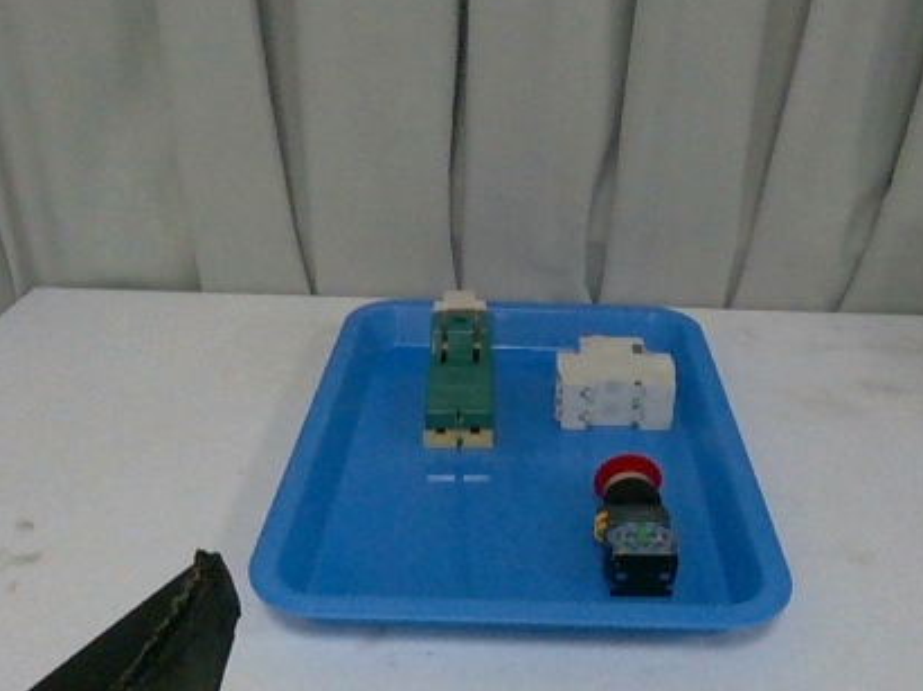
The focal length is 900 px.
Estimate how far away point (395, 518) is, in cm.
51.3
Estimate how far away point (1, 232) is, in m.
0.733
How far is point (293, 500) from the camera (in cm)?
47.3
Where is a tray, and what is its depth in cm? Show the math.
Location: (437, 527)
Edges: (291, 459), (752, 469)
Size in pixels = √((752 − 291)² + (469 − 459)²) = 461 px
True size ≈ 26.0 cm
Depth = focal length × true size ÷ size in pixels = 900 × 26.0 ÷ 461 = 50.8 cm
